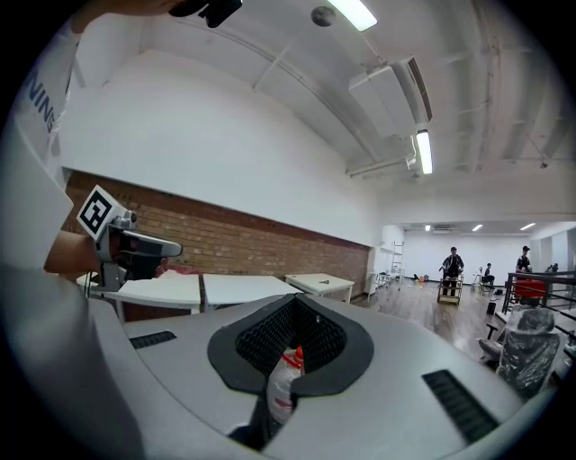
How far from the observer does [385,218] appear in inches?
135.25

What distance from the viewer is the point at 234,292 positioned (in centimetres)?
92.9

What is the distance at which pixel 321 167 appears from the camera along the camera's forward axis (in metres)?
2.08

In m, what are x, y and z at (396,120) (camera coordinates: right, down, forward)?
(1.249, -1.310, 1.132)

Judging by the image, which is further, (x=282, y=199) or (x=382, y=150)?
(x=382, y=150)

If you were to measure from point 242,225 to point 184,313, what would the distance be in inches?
43.01

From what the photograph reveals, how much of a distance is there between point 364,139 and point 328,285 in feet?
8.53

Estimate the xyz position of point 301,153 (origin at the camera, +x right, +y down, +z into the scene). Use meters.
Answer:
(0.135, -1.101, 1.810)

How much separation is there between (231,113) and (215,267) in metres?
1.67

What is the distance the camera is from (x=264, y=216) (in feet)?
4.75

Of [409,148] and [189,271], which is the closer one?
[189,271]

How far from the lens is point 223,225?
1303mm

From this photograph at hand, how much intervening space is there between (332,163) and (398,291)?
15.628 ft

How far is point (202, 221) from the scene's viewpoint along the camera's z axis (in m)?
1.17

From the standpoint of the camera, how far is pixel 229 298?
804mm

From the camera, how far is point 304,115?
1740mm

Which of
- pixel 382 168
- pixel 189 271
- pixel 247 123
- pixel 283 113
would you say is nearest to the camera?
pixel 189 271

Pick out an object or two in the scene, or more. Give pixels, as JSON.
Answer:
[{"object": "jug", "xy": [281, 385]}]
